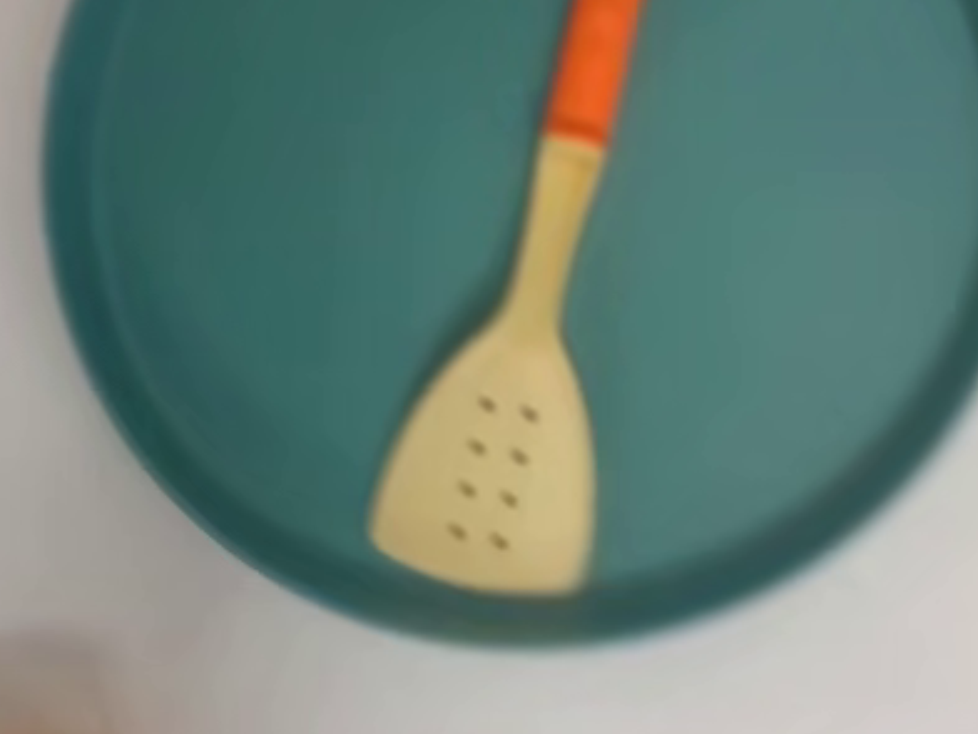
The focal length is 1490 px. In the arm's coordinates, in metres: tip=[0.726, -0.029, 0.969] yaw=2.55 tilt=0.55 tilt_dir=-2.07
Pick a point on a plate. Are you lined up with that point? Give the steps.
Plate: at (232, 93)
Going straight down, the gripper lands at: (549, 493)
Gap right in the image ≈ -0.074 m
Gap up in the image ≈ 0.092 m
Image right, in the arm's axes = (cos(yaw), sin(yaw)) = (cos(2.55), sin(2.55)) = (-0.830, 0.558)
Image up, in the arm's axes = (-sin(yaw), cos(yaw)) = (-0.558, -0.830)
Move = gap right × image right + gap up × image up = -0.074 × (-0.830, 0.558) + 0.092 × (-0.558, -0.830) = (0.010, -0.118) m
Target = tip + move = (0.726, -0.029) + (0.010, -0.118) = (0.736, -0.147) m
Length of the move = √(0.010² + (-0.118)²) = 0.118 m
Lined up (within 0.02 m)? 0.118 ≥ 0.02, so no
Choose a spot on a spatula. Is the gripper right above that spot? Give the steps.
Spatula: at (541, 269)
Going straight down, the gripper lands at: (549, 493)
Gap right in the image ≈ -0.002 m
Gap up in the image ≈ 0.049 m
Image right, in the arm's axes = (cos(yaw), sin(yaw)) = (cos(2.55), sin(2.55)) = (-0.830, 0.558)
Image up, in the arm's axes = (-sin(yaw), cos(yaw)) = (-0.558, -0.830)
Move = gap right × image right + gap up × image up = -0.002 × (-0.830, 0.558) + 0.049 × (-0.558, -0.830) = (-0.026, -0.042) m
Target = tip + move = (0.726, -0.029) + (-0.026, -0.042) = (0.700, -0.071) m
Length of the move = √((-0.026)² + (-0.042)²) = 0.049 m
Lined up (within 0.02 m)? 0.049 ≥ 0.02, so no
